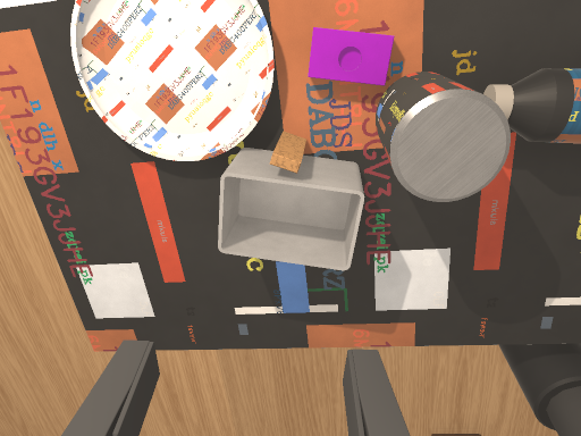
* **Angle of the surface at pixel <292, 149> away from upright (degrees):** 0
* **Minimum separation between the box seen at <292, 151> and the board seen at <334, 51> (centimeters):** 5
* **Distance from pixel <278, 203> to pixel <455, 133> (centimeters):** 19
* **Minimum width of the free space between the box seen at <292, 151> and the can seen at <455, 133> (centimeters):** 6
